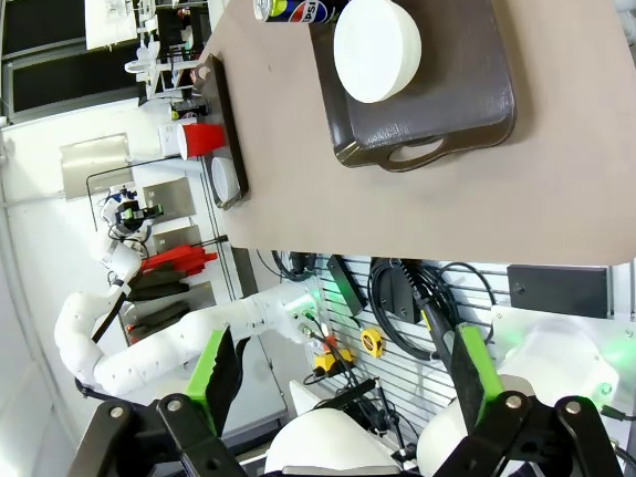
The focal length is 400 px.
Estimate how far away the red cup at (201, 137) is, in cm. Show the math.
Real size ~ 7.8 cm
Endpoints: (198, 124), (205, 154)
Apparent size = sqrt((205 - 198)**2 + (154 - 124)**2) = 31 px
Depth = focal length * real size / apparent size = 400 * 7.8 / 31 = 100.6 cm
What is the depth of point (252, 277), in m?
4.662
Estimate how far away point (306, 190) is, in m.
0.693
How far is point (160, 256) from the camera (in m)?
4.033
